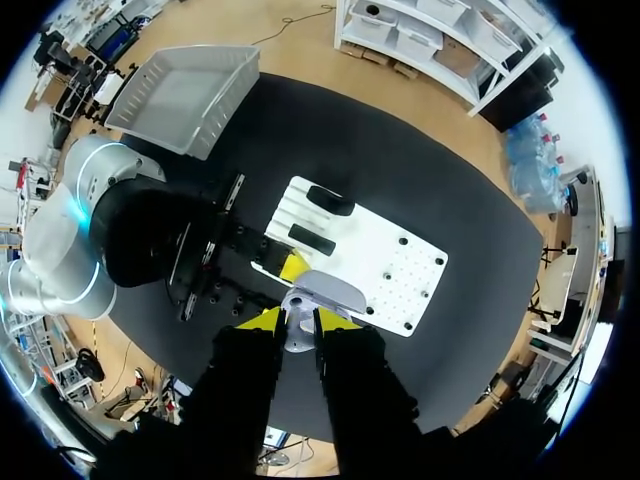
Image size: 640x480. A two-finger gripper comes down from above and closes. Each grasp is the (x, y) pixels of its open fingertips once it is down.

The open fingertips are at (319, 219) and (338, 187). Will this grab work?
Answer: Yes

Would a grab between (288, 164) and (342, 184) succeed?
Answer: No

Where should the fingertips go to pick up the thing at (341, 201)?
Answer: [[322, 217], [336, 189]]

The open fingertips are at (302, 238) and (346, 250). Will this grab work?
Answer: No

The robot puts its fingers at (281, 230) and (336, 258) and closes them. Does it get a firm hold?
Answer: Yes

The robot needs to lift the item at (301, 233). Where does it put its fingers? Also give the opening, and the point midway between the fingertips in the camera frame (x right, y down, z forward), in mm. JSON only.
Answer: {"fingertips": [[305, 252], [317, 226]], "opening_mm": 41, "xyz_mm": [7, 10, 306]}

